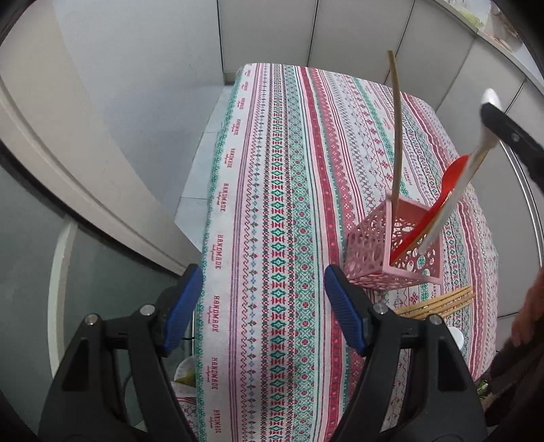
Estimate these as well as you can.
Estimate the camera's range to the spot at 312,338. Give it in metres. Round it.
Approx. 0.19m.
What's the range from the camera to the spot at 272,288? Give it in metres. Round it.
Approx. 0.21m.
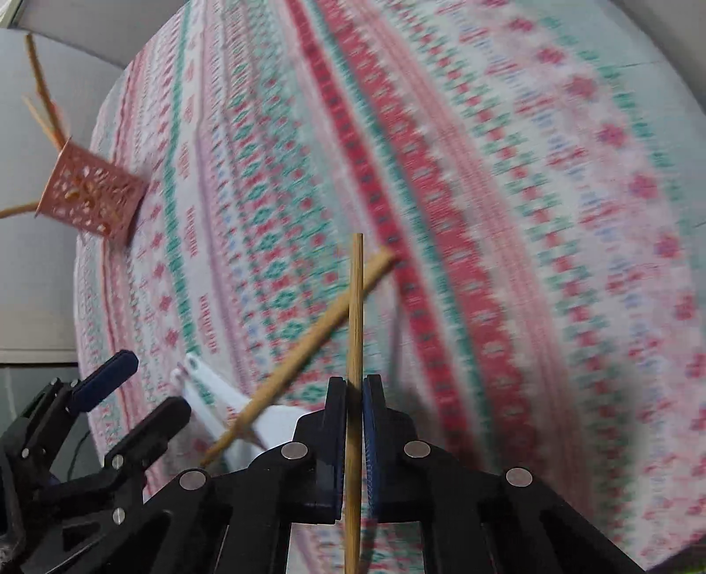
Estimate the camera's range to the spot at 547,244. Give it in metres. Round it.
Approx. 0.10m.
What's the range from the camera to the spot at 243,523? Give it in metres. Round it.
Approx. 0.05m.
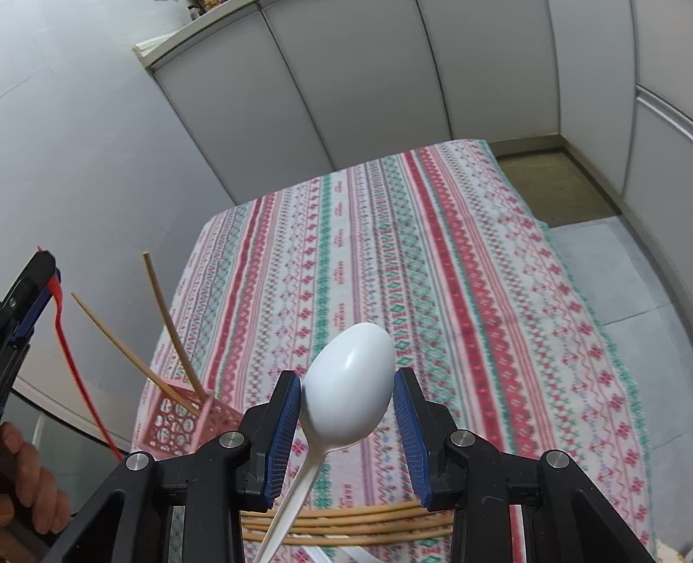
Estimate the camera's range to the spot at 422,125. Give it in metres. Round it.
Approx. 0.83m.
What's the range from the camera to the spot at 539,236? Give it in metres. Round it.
Approx. 0.27m.
